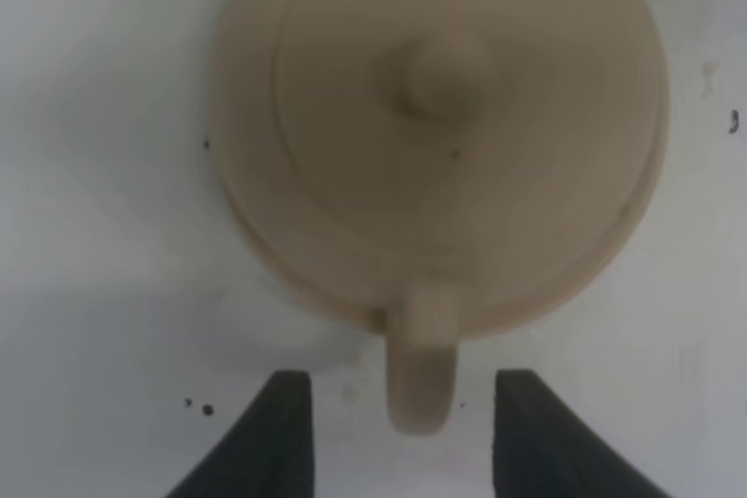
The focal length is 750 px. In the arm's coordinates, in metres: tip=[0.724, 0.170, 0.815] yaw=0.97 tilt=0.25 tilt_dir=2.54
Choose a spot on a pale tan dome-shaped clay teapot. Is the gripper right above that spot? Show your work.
Pale tan dome-shaped clay teapot: pixel (440, 77)
Going straight down, the gripper lands at: (401, 317)
Offset right in the picture ≈ 0.008 m
Offset up in the picture ≈ 0.052 m
Picture right, in the arm's axes = (cos(yaw), sin(yaw)) = (cos(0.97), sin(0.97)) = (0.565, 0.825)
Picture up, in the arm's axes = (-sin(yaw), cos(yaw)) = (-0.825, 0.565)
Move = offset right * picture right + offset up * picture up = 0.008 * (0.565, 0.825) + 0.052 * (-0.825, 0.565) = (-0.038, 0.036) m
New position = tip + move = (0.724, 0.170) + (-0.038, 0.036) = (0.686, 0.206) m
Distance to move = sqrt((-0.038)^2 + 0.036^2) = 0.052 m
Lined up (within 0.02 m)? 0.052 >= 0.02, so no
